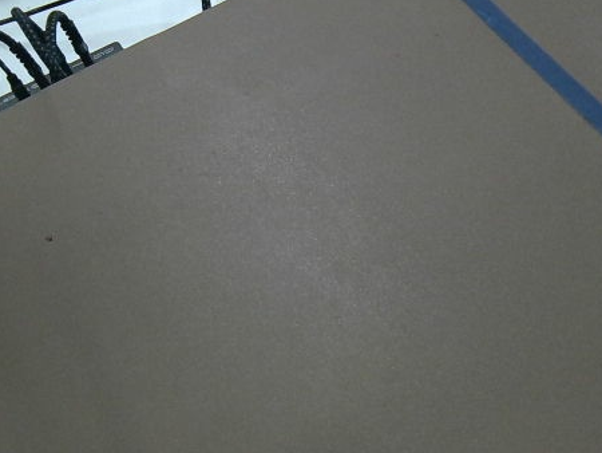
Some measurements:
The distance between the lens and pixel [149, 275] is 9.4in.
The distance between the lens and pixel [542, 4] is 11.4in.
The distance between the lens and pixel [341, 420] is 8.0in.
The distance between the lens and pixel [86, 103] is 11.2in.
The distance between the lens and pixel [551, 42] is 10.9in.
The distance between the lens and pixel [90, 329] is 9.0in.
